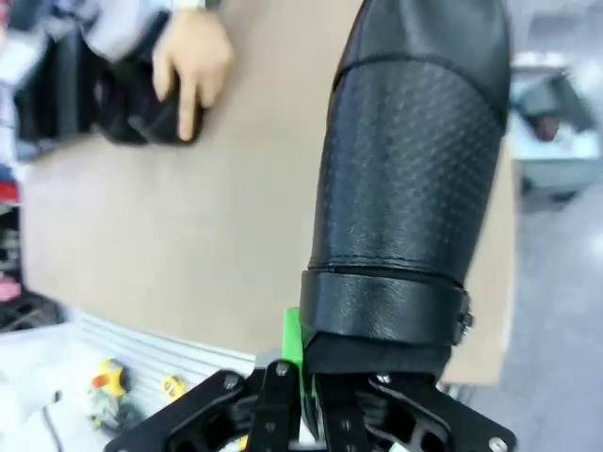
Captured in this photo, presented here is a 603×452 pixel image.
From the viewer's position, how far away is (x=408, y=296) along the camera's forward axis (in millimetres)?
97

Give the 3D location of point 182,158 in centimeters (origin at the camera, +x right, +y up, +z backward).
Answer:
(-18.1, 11.0, -49.0)

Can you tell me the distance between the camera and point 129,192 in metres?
0.550

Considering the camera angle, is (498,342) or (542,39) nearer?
(498,342)

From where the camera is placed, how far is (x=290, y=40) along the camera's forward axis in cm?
41.0

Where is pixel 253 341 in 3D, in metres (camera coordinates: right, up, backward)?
(-0.064, -0.147, -0.439)

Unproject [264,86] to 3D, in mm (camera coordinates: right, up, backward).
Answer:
(-50, 194, -427)

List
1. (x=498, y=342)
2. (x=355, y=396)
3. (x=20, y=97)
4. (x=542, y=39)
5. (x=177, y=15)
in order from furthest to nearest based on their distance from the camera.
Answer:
(x=542, y=39) > (x=20, y=97) > (x=177, y=15) > (x=498, y=342) > (x=355, y=396)

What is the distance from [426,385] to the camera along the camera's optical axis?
95mm

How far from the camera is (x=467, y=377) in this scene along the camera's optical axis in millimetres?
321

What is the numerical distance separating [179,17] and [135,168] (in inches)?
11.03

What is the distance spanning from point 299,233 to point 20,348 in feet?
6.457

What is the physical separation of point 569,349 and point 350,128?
1342mm

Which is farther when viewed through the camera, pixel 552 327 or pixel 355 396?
pixel 552 327

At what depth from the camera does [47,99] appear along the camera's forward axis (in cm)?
54.8

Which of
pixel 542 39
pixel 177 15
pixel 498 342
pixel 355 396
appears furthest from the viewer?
pixel 542 39

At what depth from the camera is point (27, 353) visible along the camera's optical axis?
55.37 inches

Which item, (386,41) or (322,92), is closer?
(386,41)

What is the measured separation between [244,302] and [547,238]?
106.9cm

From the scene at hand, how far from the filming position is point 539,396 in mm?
961

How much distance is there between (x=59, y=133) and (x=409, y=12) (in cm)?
73.6

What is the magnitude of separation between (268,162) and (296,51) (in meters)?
0.154

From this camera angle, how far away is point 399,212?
10.0 cm
